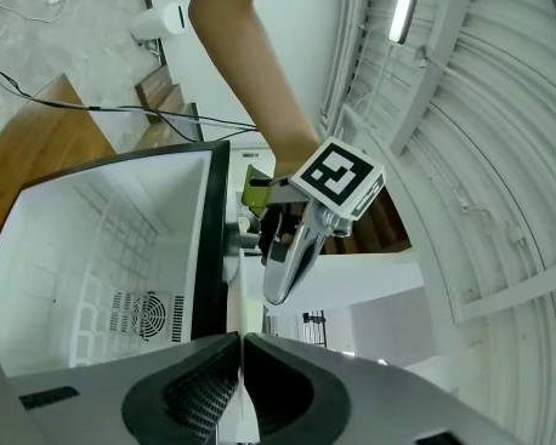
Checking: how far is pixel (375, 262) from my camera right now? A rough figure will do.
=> Measured from the camera, pixel (375, 262) is 141 centimeters away.
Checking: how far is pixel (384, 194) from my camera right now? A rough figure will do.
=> Measured from the camera, pixel (384, 194) is 207 centimeters away.
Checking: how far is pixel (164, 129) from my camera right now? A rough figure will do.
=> Measured from the camera, pixel (164, 129) is 175 centimeters away.
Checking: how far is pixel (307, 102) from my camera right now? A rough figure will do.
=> Measured from the camera, pixel (307, 102) is 302 centimeters away.
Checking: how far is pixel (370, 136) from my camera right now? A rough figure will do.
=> Measured from the camera, pixel (370, 136) is 209 centimeters away.
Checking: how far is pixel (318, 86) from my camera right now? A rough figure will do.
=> Measured from the camera, pixel (318, 86) is 280 centimeters away.
